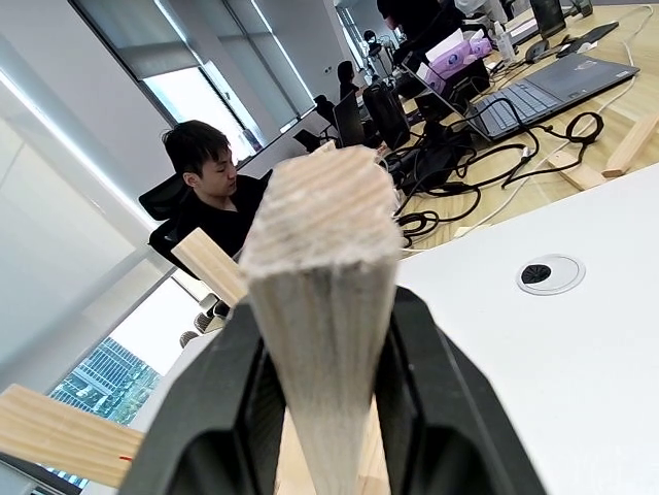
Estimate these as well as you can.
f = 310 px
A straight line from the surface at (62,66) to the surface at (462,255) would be 191.4 cm long.
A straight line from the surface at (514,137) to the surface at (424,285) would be 40.9 cm long.
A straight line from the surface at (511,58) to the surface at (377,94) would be 49.6 cm long.
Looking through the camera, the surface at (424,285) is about 41.6 cm away.
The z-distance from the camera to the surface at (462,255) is 41.8 cm.
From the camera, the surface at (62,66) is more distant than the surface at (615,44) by 73.1 cm.
